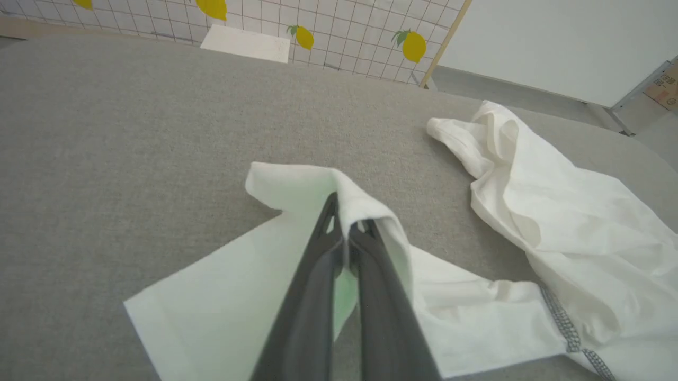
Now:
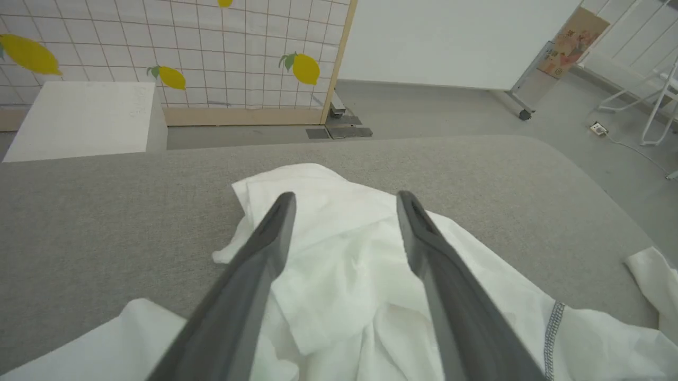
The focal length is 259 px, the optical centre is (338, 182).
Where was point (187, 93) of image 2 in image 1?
[311, 53]
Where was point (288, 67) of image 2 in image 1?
[399, 43]
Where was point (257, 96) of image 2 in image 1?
[364, 65]
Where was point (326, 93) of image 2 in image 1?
[424, 73]
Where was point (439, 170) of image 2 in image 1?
[542, 128]
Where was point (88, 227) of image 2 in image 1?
[312, 90]
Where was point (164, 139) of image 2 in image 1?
hidden
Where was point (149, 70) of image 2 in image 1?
[289, 28]
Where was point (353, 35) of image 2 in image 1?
[459, 24]
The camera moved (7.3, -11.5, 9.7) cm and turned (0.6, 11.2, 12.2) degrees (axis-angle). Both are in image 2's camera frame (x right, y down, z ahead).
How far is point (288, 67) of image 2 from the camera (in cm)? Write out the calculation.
Same point in image 1: (399, 43)
Lens distortion: small
Corrected for the turn = (399, 43) rotated by (-0.6, -11.2, -12.2) degrees = (318, 44)
Disparity in x = 318 - 288 = 30 px
Pixels from centre = 318 - 338 = -20 px
Depth = (focal length * move right - pixels from centre * move ahead) / disparity = (259 * 7.3 - (-20) * 9.7) / 30 = (1890.7 - (-194)) / 30 = 2084.7 / 30 = 69.5 cm
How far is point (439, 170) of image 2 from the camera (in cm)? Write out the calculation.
Same point in image 1: (542, 128)
Lens distortion: small
Corrected for the turn = (542, 128) rotated by (-0.6, -11.2, -12.2) degrees = (457, 105)
Disparity in y = 105 - 170 = -65 px
Pixels from centre = 105 - 182 = -77 px
Depth = (focal length * move down - pixels from centre * move ahead) / disparity = (259 * (-11.5) - (-77) * 9.7) / (-65) = (-2978.5 - (-746.9)) / (-65) = -2231.6 / (-65) = 34.3 cm
